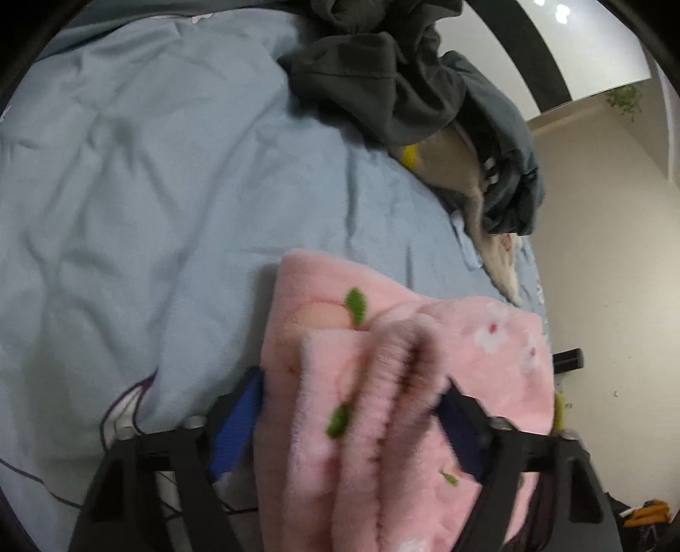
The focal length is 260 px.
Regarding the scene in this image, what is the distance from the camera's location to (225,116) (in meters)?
0.114

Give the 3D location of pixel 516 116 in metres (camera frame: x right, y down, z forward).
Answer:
(0.228, -0.231, 0.223)

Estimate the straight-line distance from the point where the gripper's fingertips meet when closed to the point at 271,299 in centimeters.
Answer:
4.9

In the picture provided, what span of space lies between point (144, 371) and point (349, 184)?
18.0 centimetres

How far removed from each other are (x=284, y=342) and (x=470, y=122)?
1.052 feet

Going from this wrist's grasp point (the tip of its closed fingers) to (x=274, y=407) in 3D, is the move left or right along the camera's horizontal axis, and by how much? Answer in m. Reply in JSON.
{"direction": "left", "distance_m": 0.029}

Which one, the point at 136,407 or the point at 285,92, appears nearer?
the point at 136,407

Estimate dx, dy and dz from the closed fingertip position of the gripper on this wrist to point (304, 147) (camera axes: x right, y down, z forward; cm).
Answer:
(-2.7, -14.0, 3.4)

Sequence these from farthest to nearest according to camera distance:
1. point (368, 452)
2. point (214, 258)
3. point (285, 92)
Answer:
point (285, 92) → point (214, 258) → point (368, 452)

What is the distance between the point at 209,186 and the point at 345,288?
0.088 m

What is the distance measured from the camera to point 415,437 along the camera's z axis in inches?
3.62

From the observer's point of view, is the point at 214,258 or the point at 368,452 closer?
the point at 368,452

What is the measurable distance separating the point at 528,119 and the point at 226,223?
5.774 ft

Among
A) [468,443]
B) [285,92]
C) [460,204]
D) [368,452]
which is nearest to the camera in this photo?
[468,443]

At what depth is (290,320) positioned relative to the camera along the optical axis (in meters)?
0.114

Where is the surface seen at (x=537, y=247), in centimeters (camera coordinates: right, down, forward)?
(167.4, -39.7, 174.4)

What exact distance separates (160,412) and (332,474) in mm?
79

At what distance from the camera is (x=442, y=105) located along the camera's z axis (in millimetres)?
209

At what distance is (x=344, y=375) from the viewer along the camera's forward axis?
0.100 m

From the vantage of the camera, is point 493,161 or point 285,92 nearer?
point 285,92

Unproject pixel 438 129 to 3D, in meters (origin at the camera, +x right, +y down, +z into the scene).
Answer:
(0.109, -0.186, 0.238)

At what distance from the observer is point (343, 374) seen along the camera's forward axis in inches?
3.92

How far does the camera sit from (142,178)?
0.281 feet

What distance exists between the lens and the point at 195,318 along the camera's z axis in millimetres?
106

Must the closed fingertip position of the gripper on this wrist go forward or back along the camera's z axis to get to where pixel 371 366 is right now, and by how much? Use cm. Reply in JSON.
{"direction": "back", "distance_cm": 3.0}

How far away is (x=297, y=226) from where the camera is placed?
0.152 metres

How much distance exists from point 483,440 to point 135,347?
0.135m
